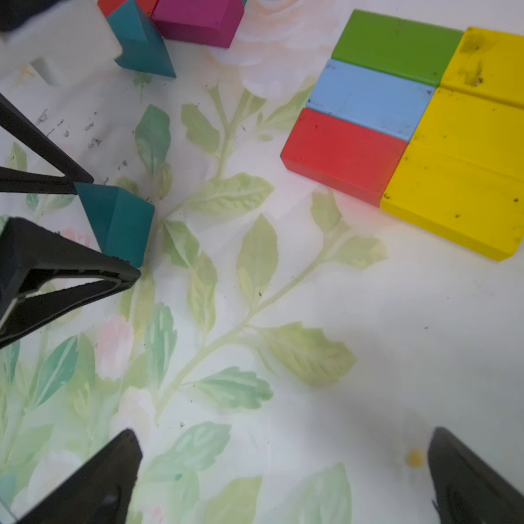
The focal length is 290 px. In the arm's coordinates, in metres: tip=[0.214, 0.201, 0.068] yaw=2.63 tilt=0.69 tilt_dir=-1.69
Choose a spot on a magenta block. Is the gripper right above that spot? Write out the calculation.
Magenta block: at (198, 21)
Where the gripper would land: (321, 396)
Gap right in the picture ≈ -0.077 m
Gap up in the picture ≈ 0.224 m
Picture right, in the arm's axes = (cos(yaw), sin(yaw)) = (cos(2.63), sin(2.63)) = (-0.872, 0.490)
Picture up, in the arm's axes = (-sin(yaw), cos(yaw)) = (-0.490, -0.872)
Move = gap right * picture right + gap up * picture up = -0.077 * (-0.872, 0.490) + 0.224 * (-0.490, -0.872) = (-0.043, -0.233) m
Target = tip + move = (0.214, 0.201) + (-0.043, -0.233) = (0.171, -0.032) m
Length of the move = sqrt((-0.043)^2 + (-0.233)^2) = 0.237 m
Lined up (within 0.02 m)? 0.237 >= 0.02, so no
